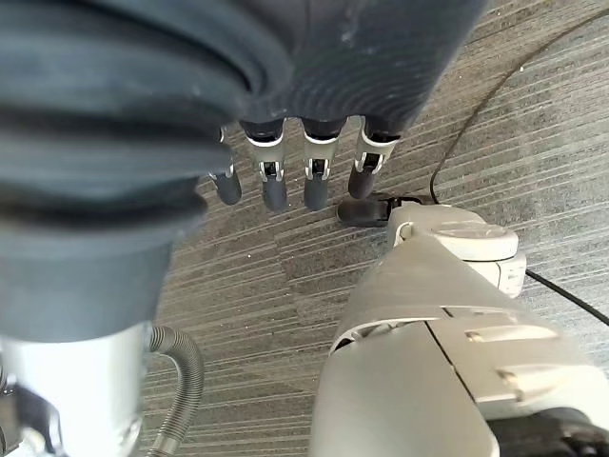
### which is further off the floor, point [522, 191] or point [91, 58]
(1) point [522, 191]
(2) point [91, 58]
2

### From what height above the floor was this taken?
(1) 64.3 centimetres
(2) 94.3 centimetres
1

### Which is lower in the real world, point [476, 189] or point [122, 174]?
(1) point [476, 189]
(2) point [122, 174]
1

